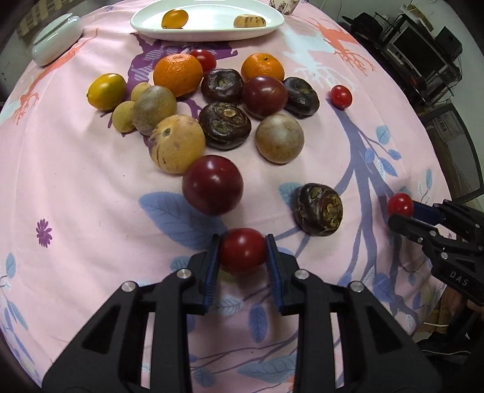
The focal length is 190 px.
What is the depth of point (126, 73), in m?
0.156
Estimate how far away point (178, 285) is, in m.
0.069
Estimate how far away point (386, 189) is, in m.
0.172
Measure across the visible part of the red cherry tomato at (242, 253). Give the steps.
Real span ≈ 3.0 cm
Opposite edges: (242, 227), (242, 275)
Apparent span = 275 - 227 = 48 px
